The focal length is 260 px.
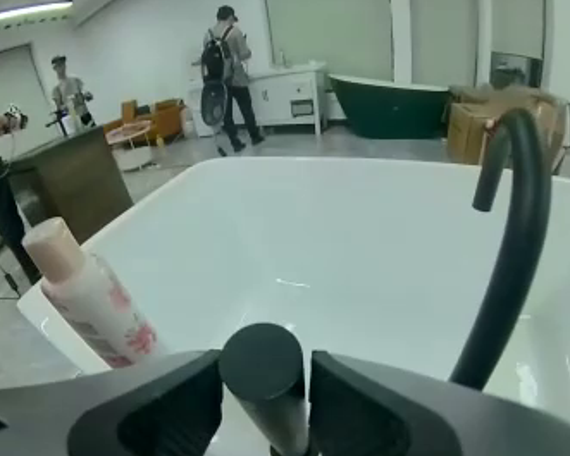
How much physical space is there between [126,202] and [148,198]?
1.130 metres

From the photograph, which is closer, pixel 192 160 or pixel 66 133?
pixel 66 133

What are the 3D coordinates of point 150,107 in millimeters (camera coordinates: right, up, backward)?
(-2486, 2281, -4253)

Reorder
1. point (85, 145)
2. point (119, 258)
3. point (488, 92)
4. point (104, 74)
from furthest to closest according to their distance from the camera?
point (104, 74)
point (488, 92)
point (85, 145)
point (119, 258)

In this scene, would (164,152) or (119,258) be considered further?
(164,152)

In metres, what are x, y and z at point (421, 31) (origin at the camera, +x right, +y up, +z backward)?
(1.637, 2.289, -2.482)

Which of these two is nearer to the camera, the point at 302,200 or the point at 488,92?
the point at 302,200

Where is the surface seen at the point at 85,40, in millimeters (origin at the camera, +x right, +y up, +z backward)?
(-4091, 3980, -3830)

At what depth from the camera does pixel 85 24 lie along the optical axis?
361.3cm

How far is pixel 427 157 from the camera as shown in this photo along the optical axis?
2.221m

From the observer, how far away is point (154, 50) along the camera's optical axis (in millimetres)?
3655

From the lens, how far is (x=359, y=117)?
2715 mm

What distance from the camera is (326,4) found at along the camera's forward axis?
2671mm

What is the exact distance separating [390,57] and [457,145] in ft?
5.554

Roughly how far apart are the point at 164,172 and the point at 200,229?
2320 millimetres

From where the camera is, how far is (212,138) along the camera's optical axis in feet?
12.151

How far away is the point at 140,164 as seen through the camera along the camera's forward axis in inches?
119.31

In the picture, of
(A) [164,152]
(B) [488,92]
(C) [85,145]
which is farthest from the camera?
(A) [164,152]

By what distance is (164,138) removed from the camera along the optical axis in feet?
12.952

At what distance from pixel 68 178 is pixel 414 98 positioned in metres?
2.983

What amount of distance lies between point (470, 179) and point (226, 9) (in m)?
3.212

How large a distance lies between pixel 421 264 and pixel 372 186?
29.9 centimetres

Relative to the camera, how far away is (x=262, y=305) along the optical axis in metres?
0.954
